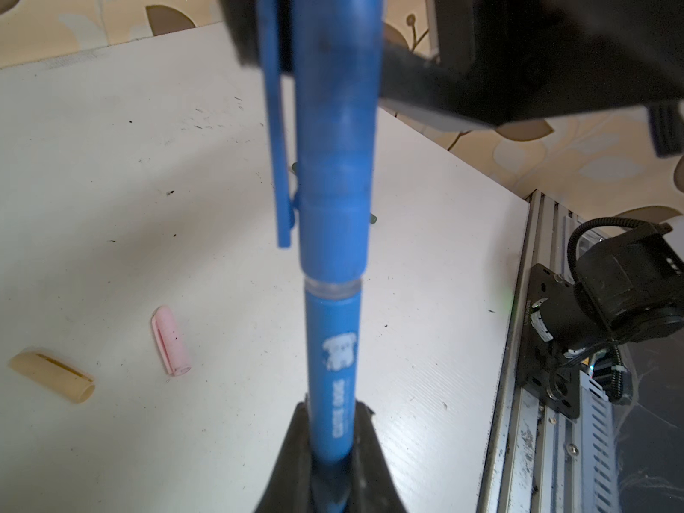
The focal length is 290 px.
How far from the camera would you say the point at (186,339) is?
Options: 249 millimeters | 461 millimeters
249 millimeters
How long would a straight line from the point at (68,154) to the blue pen near (332,355) be?
Options: 762 millimeters | 1387 millimeters | 230 millimeters | 419 millimeters
419 millimeters
Find the depth of the point at (162,77).
Options: 859 millimeters | 1703 millimeters | 433 millimeters | 3376 millimeters
433 millimeters
Find the real distance, not the image one, between the point at (375,494) and the point at (670,279).
Options: 341 millimeters | 200 millimeters
341 millimeters
How far from the camera would you say the blue pen near (332,355) is?
Options: 102 millimeters | 58 millimeters
58 millimeters
What's the z-distance of the point at (462,419) from the camera?
Options: 288 millimeters | 555 millimeters
288 millimeters
